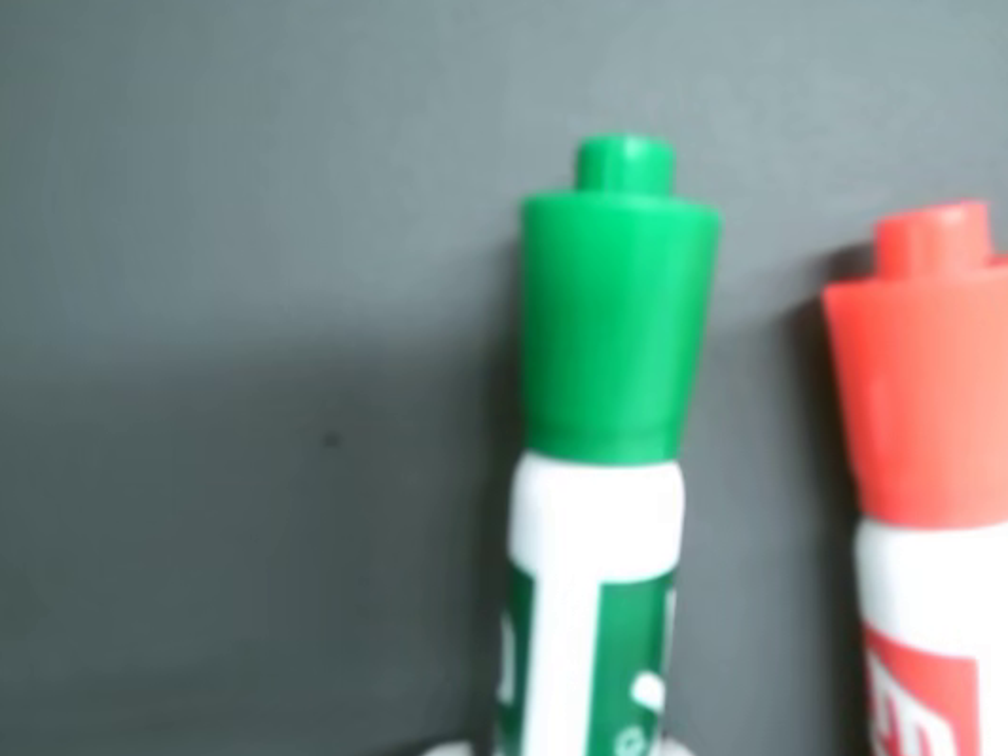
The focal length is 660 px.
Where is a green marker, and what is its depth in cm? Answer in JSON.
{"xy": [620, 254], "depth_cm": 5.3}
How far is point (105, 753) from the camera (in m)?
0.09
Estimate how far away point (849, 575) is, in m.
0.08
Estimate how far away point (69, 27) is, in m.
0.07
